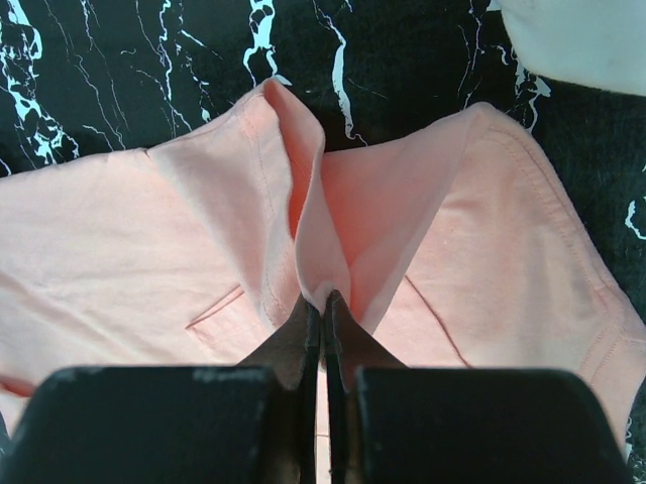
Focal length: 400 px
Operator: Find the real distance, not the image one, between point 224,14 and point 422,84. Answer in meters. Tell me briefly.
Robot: Roughly 0.120 metres.
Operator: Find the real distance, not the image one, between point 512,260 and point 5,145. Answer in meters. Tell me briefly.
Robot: Roughly 0.401 metres.
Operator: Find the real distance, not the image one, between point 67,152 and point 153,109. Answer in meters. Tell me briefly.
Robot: Roughly 0.100 metres.
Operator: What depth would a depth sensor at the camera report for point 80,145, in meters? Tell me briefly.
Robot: Roughly 0.299 metres from the viewpoint.
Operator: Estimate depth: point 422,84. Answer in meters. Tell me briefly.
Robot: 0.199 metres, roughly.
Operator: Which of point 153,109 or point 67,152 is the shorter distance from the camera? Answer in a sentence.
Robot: Point 153,109 is closest.
